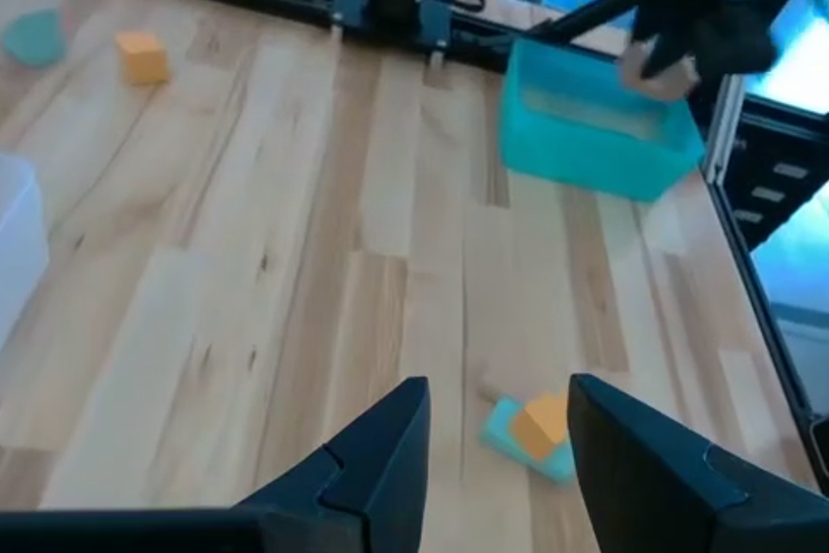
the light blue block at column 554, row 468 lateral offset from the jaws: right: 6 cm
forward reach from the fingertips to the orange-tan block at column 538, row 425: 19 cm
the orange-tan block at column 538, row 425 left-right offset from the jaws: right: 4 cm
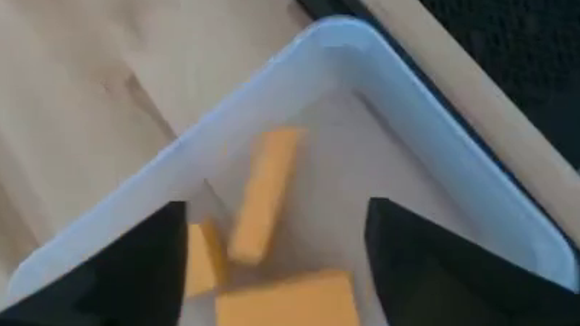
forward reach from the fingertips to the orange block at column 290, row 319: 6 cm
